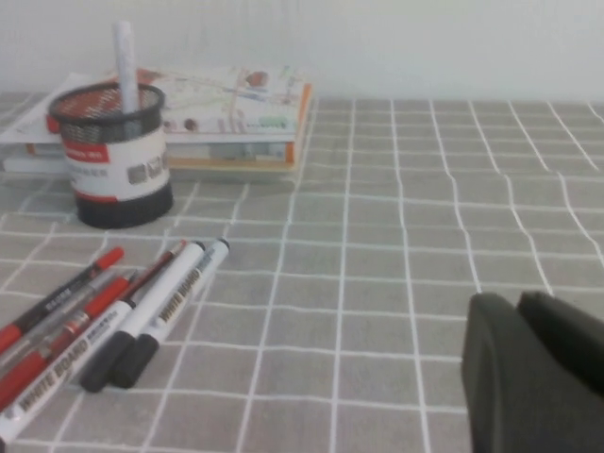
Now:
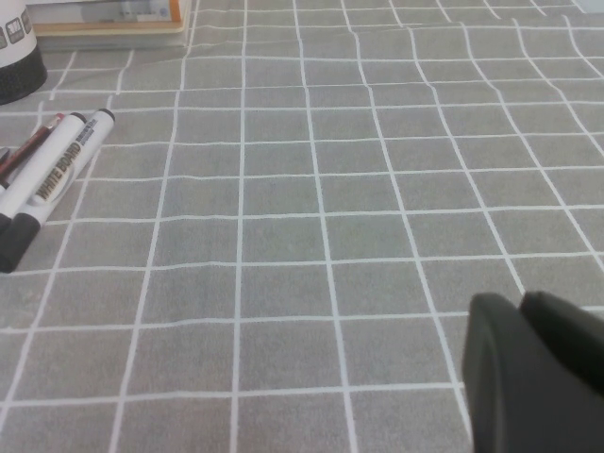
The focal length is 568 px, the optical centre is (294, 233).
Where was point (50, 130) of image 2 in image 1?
[174, 255]
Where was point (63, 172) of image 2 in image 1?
[183, 297]
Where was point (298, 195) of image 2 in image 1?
[394, 335]
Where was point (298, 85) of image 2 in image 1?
[397, 225]
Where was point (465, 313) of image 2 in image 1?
out of view
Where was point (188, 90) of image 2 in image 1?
[295, 224]
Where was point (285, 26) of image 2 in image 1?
[386, 167]
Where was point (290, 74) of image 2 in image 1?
[389, 213]
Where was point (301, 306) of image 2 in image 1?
out of view
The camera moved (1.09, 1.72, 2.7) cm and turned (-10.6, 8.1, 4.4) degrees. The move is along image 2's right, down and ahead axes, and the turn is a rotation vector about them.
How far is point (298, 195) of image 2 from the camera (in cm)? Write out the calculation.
Same point in image 1: (394, 335)
Lens distortion: small
Without the rotation = (394, 335) rotated by (10.6, -8.1, -4.4) degrees = (315, 223)
Parallax in y = 223 − 195 = 28 px
Pixels from centre = 223 − 233 = -10 px
Depth = (focal length × move down − pixels from centre × move ahead) ÷ parallax = (568 × 1.72 − (-10) × 2.7) ÷ 28 = (976.96 − (-27)) ÷ 28 = 1003.96 ÷ 28 = 35.9 cm
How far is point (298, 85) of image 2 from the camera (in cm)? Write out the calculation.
Same point in image 1: (397, 225)
Lens distortion: small
Without the rotation = (397, 225) rotated by (10.6, -8.1, -4.4) degrees = (312, 114)
Parallax in y = 114 − 85 = 29 px
Pixels from centre = 114 − 233 = -119 px
Depth = (focal length × move down − pixels from centre × move ahead) ÷ parallax = (568 × 1.72 − (-119) × 2.7) ÷ 29 = (976.96 − (-321.3)) ÷ 29 = 1298.26 ÷ 29 = 44.8 cm
